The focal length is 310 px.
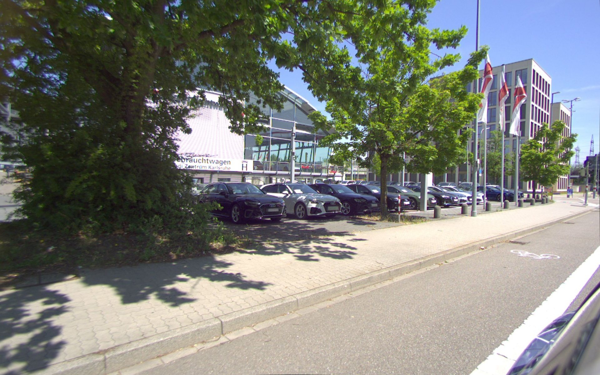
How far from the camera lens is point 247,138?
4797cm

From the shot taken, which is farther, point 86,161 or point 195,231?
point 195,231

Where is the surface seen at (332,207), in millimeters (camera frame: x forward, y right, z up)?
(11681, 1375, -869)

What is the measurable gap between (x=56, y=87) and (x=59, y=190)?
2230 millimetres

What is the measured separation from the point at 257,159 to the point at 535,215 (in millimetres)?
20216

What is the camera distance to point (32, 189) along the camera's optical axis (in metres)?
5.42

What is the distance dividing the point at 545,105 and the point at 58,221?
90.2 meters

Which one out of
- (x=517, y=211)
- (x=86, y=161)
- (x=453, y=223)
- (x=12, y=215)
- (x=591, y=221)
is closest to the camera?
(x=86, y=161)

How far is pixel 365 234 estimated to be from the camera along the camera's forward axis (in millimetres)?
8060

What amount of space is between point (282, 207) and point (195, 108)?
4.26 meters

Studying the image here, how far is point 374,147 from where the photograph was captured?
39.6ft

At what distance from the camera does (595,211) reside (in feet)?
61.9

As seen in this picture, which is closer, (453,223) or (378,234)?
(378,234)

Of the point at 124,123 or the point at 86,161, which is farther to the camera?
the point at 124,123

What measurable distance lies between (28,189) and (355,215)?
32.0ft

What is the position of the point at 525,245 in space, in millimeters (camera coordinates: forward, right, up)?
(7892, 5849, -1499)

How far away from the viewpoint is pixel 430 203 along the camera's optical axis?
672 inches

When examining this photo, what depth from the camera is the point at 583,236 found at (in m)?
9.55

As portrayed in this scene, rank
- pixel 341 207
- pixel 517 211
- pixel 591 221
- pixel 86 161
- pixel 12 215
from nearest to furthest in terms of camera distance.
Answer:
pixel 86 161, pixel 12 215, pixel 341 207, pixel 591 221, pixel 517 211

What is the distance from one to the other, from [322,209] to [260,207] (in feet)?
8.35

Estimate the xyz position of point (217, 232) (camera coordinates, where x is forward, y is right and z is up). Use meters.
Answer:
(7.63, -1.94, -1.16)

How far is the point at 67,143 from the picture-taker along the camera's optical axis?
548 cm

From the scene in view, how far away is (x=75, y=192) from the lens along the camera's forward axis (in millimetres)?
5555
